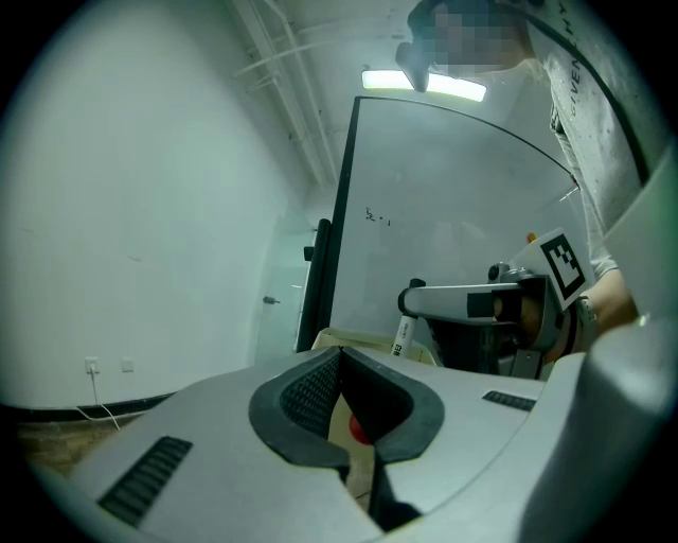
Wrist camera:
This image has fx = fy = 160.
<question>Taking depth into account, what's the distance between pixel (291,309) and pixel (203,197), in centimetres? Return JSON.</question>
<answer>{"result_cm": 186.3}</answer>
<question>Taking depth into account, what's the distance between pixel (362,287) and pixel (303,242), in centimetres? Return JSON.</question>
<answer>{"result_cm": 247.6}</answer>
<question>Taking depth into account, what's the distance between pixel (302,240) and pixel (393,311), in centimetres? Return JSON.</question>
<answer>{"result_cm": 249.8}</answer>
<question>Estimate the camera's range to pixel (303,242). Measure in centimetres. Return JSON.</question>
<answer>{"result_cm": 258.3}</answer>
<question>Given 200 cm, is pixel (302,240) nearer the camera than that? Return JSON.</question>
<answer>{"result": false}</answer>
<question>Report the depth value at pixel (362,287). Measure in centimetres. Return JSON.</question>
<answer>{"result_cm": 23.5}</answer>
